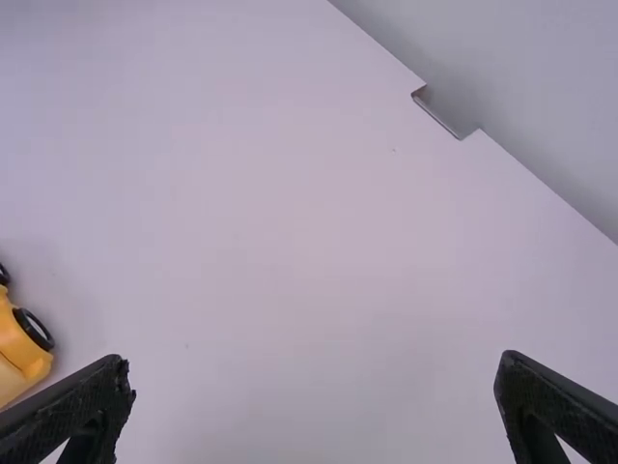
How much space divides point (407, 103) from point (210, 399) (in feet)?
0.952

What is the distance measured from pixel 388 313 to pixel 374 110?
0.184 m

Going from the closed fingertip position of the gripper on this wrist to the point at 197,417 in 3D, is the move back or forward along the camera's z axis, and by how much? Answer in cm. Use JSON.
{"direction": "forward", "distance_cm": 10.5}

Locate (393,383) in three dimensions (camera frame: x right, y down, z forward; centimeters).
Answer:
(5.0, 8.8, 22.5)

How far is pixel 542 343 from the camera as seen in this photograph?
25.4 cm

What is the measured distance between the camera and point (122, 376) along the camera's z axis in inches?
3.67

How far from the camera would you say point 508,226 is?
297mm

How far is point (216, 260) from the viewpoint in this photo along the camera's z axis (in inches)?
9.59

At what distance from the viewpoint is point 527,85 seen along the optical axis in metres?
0.320

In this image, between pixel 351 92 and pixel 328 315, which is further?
pixel 351 92

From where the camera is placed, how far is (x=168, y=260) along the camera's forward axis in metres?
0.238

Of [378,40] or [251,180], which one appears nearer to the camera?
[251,180]

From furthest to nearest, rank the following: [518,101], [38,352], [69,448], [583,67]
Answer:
[518,101], [583,67], [38,352], [69,448]

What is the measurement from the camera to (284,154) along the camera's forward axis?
0.963 ft

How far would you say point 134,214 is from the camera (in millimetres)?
250

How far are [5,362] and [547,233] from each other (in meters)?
0.363

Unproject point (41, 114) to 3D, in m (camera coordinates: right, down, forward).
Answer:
(-0.197, -0.089, 0.275)

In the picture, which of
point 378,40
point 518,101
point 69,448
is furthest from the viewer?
point 378,40

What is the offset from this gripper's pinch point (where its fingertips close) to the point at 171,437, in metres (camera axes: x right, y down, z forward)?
(-0.072, 0.069, 0.099)

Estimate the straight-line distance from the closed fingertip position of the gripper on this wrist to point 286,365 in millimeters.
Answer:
132

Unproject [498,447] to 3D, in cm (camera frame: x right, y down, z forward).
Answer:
(10.9, 12.2, 21.8)

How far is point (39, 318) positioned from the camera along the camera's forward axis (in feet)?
0.690

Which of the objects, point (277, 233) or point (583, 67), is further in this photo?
point (583, 67)

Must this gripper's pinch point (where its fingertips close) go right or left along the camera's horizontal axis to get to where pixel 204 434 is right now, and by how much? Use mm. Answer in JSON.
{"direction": "left", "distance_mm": 56}

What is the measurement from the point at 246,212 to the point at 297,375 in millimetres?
113

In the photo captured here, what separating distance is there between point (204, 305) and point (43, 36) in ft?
0.894

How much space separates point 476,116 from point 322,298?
9.76 inches
